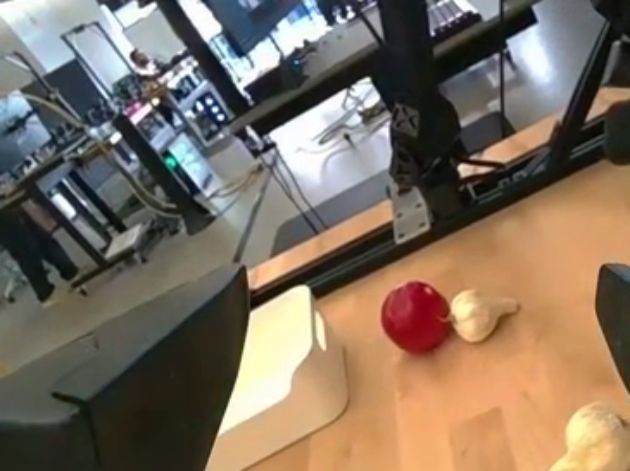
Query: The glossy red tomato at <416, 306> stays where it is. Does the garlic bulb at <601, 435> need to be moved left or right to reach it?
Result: left
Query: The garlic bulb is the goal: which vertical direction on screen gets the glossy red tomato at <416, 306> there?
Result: down
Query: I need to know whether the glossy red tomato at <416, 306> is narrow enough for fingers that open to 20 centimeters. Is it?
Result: Yes.
